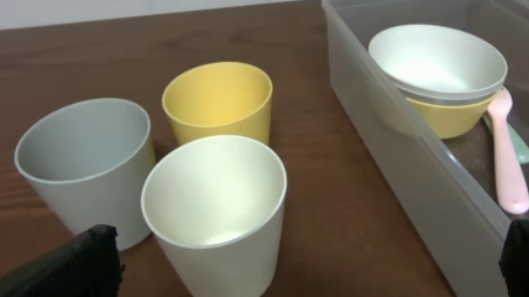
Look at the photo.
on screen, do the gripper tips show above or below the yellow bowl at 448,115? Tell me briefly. In the photo, the gripper tips are below the yellow bowl at 448,115.
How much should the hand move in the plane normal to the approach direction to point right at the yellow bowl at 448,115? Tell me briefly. It's 4.6 in to the right and 3.2 in down.
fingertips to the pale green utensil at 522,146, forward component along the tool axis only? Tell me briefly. Close to 8.7 in.
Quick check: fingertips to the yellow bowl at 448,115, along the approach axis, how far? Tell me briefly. Still 8.5 in.
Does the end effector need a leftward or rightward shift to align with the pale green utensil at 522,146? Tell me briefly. I'd say right.
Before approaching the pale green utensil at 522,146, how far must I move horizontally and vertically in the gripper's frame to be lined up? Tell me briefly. It's 7.4 in to the right and 4.5 in down.
